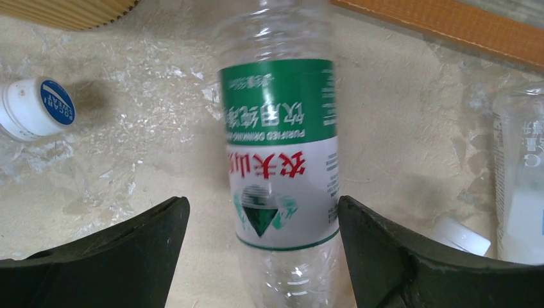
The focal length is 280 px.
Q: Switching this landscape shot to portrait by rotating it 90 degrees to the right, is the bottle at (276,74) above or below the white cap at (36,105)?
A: below
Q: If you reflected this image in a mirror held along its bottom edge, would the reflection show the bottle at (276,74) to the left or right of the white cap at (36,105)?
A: right
